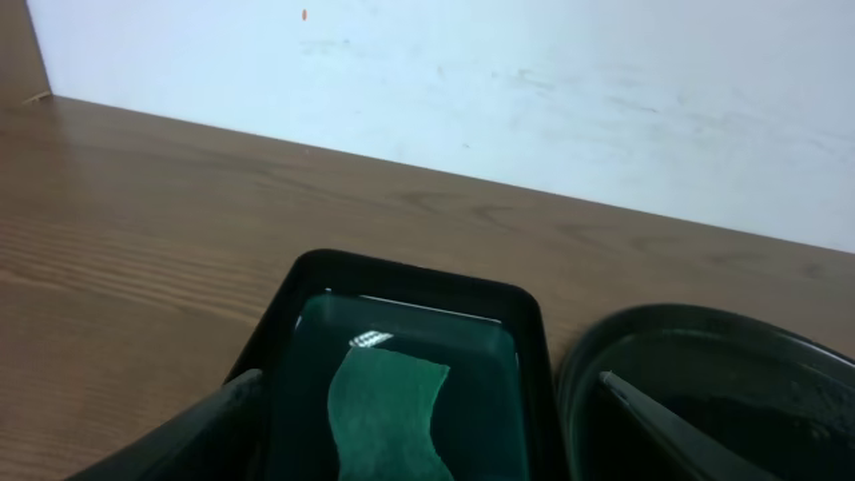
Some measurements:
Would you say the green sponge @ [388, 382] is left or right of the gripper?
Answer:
Left.
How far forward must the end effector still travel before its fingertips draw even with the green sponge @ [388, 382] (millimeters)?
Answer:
124 mm ahead.
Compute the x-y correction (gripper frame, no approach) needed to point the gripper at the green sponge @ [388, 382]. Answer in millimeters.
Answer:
It's 25 mm to the left and 117 mm down in the gripper's frame.
